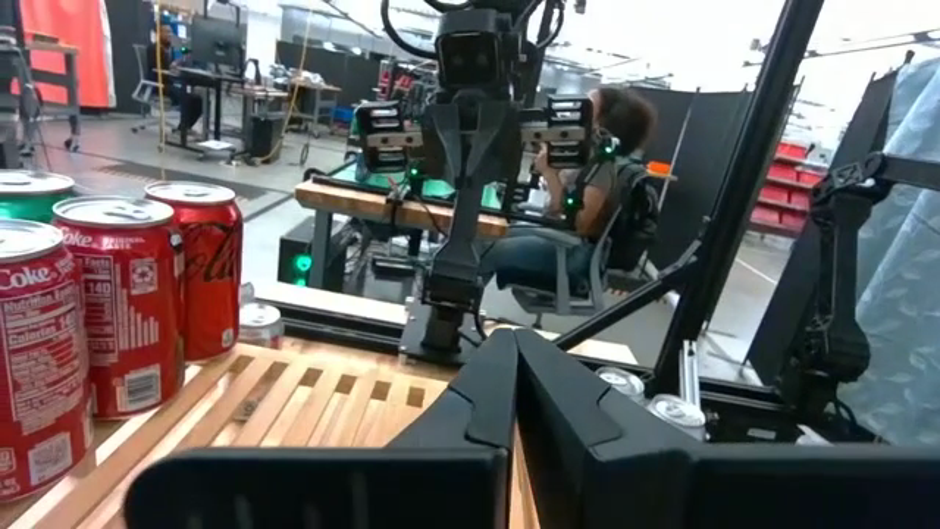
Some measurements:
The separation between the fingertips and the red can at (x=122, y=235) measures 24 centimeters.
